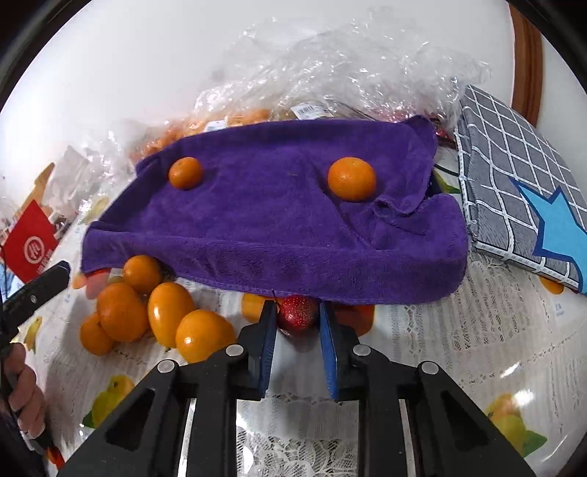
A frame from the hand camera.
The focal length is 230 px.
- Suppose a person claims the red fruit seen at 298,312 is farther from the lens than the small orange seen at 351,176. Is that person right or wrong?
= wrong
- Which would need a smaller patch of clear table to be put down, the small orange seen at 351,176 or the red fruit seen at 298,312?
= the red fruit
